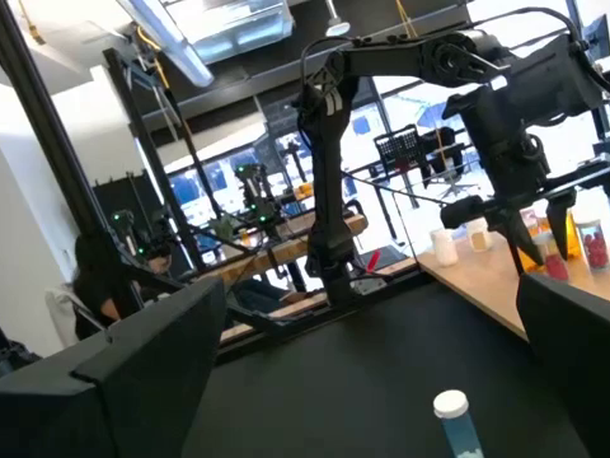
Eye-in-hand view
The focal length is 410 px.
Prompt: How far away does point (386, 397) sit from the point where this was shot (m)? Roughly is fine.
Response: 0.48 m from the camera.

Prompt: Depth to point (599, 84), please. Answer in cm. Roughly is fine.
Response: Depth: 37 cm.

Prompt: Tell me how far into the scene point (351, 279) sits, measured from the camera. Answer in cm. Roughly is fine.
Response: Around 79 cm.

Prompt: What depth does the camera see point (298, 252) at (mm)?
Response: It's 1687 mm away.

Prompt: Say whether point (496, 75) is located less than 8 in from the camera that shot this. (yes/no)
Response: No

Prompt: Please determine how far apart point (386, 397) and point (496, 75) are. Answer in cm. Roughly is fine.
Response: approx 38 cm

